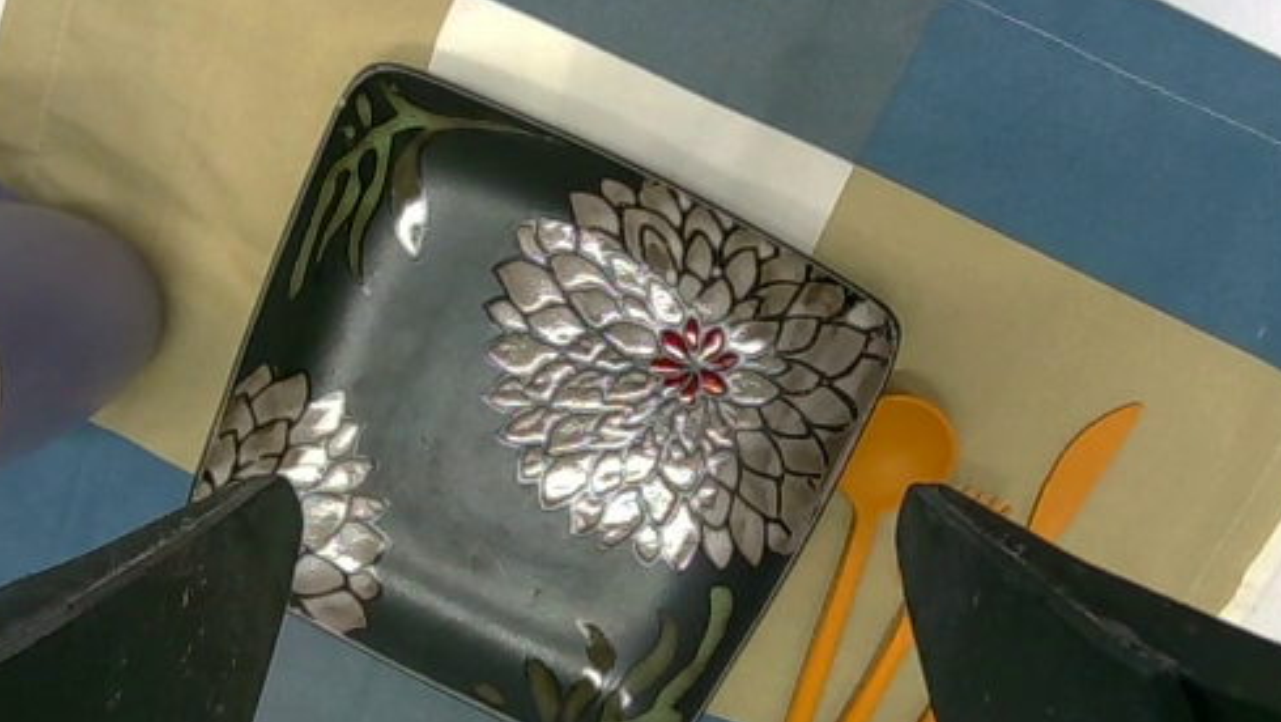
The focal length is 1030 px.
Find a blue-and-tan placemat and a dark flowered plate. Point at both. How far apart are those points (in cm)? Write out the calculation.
Blue-and-tan placemat: pixel (1101, 202), depth ~ 31.7 cm
Dark flowered plate: pixel (560, 406), depth ~ 34.6 cm
Gap across the image ~ 18.2 cm
Depth gap = 34.6 - 31.7 = 2.9 cm
Straight-line distance = sqrt(gap across the image**2 + depth gap**2) = sqrt(18.2**2 + 2.9**2) = 18.4 cm
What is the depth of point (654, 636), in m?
0.357
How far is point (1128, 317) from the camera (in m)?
0.324
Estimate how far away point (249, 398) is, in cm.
34.5
